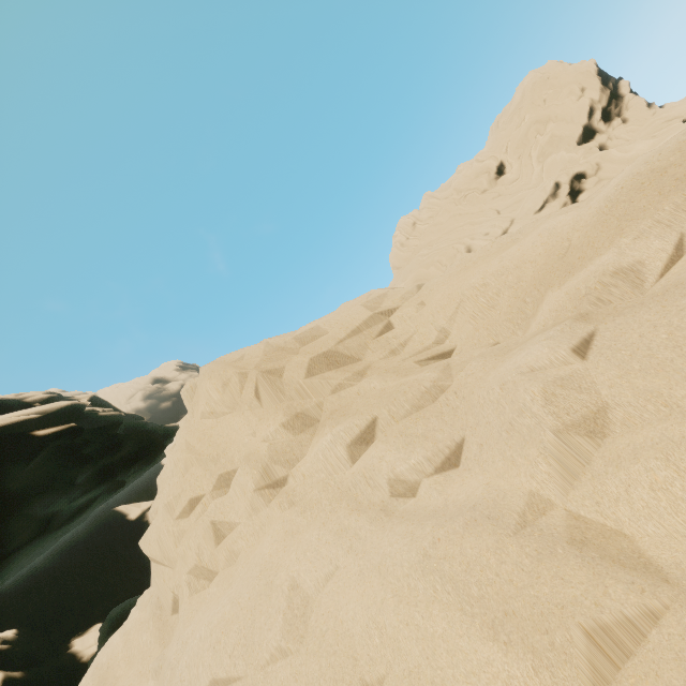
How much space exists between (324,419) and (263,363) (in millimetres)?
1053

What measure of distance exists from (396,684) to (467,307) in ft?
7.81

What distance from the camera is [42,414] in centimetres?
1121

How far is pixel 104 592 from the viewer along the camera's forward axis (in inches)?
1561

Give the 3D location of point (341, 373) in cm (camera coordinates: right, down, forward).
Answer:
(-1, 28, 318)

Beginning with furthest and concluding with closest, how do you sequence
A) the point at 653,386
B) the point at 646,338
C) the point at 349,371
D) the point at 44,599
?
the point at 44,599 > the point at 349,371 > the point at 646,338 > the point at 653,386

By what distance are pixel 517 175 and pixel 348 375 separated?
50.3 meters

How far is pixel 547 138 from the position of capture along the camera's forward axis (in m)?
38.0

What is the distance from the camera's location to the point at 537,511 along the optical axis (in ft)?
4.90

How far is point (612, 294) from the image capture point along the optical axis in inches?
71.2

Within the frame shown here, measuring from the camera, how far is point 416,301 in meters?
3.62

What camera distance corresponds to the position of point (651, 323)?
1.57m

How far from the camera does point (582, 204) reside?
9.29 ft

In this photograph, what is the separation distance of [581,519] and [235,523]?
244 centimetres

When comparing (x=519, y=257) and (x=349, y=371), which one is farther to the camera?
(x=349, y=371)

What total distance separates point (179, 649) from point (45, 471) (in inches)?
471

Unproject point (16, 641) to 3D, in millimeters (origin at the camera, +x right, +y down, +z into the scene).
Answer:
(-29796, 27252, 31312)

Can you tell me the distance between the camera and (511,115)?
4472 centimetres

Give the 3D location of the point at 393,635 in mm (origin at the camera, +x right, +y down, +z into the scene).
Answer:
(218, 1250, 1468)

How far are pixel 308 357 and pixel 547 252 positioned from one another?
2.19m

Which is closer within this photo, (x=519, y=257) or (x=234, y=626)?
(x=234, y=626)

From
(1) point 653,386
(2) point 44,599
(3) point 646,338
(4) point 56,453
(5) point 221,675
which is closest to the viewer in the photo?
(1) point 653,386

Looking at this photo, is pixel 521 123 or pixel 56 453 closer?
pixel 56 453
